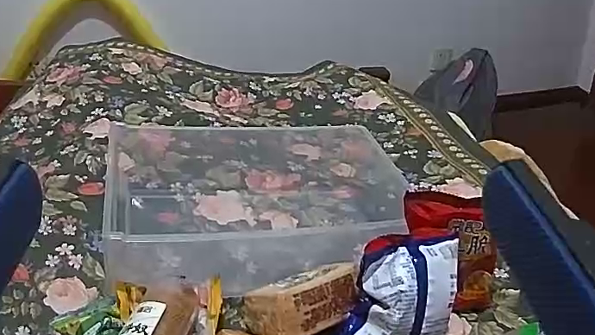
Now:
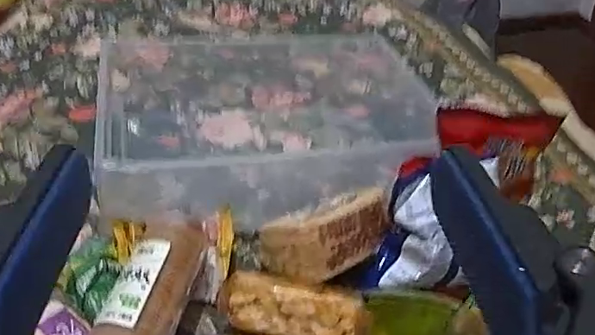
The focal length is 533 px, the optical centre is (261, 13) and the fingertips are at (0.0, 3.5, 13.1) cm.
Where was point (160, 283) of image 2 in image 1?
out of view
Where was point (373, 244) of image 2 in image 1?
[344, 311]
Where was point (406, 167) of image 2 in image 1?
[373, 244]
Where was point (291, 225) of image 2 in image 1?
[271, 293]
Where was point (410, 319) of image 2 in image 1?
out of view
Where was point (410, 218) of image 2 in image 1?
[375, 288]
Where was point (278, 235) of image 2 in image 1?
[260, 301]
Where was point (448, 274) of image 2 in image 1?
out of view
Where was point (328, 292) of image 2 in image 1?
out of view
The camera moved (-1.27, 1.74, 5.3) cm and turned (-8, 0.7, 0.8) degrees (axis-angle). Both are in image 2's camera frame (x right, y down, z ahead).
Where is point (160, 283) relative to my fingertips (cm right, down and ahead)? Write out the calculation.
Same point in image 1: out of view, so can't triangulate
Depth by eye ≈ 24.9 cm
Right of the camera ≈ -5.3 cm
Down from the camera ≈ 14.1 cm
From the fingertips = (right, down, depth) - fingertips = (-5.3, 14.1, 24.9) - (0.0, 3.5, 13.1) = (-5.3, 10.6, 11.8) cm
Between the fingers? no
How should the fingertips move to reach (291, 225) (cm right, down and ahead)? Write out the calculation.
Same point in image 1: (271, 293)
Lens distortion: significant, but it mostly cancels in the depth
Without the rotation = (271, 293) rotated by (8, -0.7, -0.8) degrees = (267, 204)
Disparity in x = 267 - 291 = -24 px
Pixels from centre = 267 - 261 = 6 px
Depth = (focal length · move right - pixels from centre · move ahead) / disparity = (533 · (-1.27) - 6 · 5.3) / (-24) = (-676.91 - 31.8) / (-24) = -708.71 / (-24) = 29.5 cm
Right of the camera ≈ 1.7 cm
Down from the camera ≈ 12.5 cm
From the fingertips = (right, down, depth) - fingertips = (1.7, 12.5, 29.5) - (0.0, 3.5, 13.1) = (1.7, 9.0, 16.4) cm
Between the fingers? no
